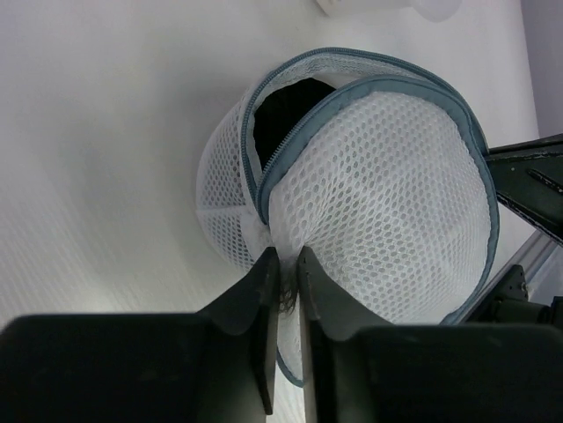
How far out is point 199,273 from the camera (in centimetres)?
24.5

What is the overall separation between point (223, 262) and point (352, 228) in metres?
0.134

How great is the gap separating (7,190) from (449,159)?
0.761 ft

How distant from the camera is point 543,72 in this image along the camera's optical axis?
56.6 centimetres

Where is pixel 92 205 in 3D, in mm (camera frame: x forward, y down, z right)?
(206, -4, -117)

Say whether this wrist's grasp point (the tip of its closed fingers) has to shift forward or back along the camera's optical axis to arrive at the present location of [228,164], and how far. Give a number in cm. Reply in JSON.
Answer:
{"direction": "forward", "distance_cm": 2.2}

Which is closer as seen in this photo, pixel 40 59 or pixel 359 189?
pixel 359 189

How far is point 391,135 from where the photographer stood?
153 mm

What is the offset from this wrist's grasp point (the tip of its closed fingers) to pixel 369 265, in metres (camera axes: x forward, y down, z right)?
(0.006, 0.005, 0.037)

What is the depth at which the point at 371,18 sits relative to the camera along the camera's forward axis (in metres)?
0.340

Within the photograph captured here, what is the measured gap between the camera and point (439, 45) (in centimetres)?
41.0

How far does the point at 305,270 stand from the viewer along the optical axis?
11.4 cm

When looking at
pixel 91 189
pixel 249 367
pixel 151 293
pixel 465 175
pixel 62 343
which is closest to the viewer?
pixel 62 343

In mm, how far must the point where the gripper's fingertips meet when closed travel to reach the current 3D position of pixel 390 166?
60

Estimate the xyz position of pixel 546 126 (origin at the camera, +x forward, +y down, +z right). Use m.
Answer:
(0.588, -0.148, 0.451)

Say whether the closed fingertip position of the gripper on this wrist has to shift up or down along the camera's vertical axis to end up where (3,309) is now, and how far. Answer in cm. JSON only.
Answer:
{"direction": "down", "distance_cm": 3.3}

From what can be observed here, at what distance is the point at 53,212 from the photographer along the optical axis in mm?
194

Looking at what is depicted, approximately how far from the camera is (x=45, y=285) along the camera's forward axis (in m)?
0.193

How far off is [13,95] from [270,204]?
0.526ft

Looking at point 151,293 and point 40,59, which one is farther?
point 151,293

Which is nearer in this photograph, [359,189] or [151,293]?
[359,189]

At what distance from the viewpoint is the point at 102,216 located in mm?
209

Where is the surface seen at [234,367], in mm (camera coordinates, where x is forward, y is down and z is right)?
(51, 23, -8)

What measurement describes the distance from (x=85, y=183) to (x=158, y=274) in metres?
0.073

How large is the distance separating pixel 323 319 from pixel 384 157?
9.7 centimetres

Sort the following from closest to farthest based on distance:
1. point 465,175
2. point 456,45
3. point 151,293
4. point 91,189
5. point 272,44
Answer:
point 465,175 < point 91,189 < point 151,293 < point 272,44 < point 456,45

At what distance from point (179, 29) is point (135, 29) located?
0.030m
